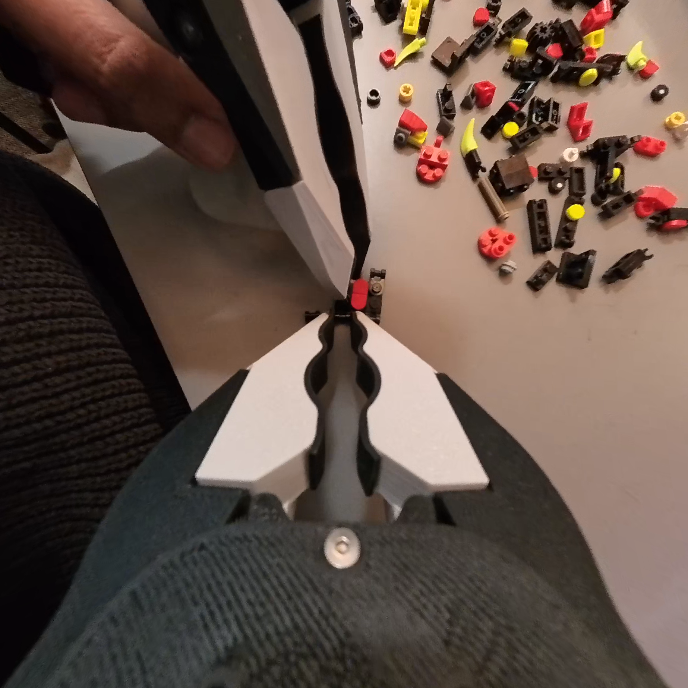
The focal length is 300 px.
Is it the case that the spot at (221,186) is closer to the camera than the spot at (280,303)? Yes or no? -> Yes
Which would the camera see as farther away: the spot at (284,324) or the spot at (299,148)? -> The spot at (284,324)
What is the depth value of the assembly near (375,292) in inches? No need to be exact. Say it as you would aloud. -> Six inches
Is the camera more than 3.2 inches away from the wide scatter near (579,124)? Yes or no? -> Yes
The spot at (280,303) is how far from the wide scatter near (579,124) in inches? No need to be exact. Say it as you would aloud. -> Eight inches
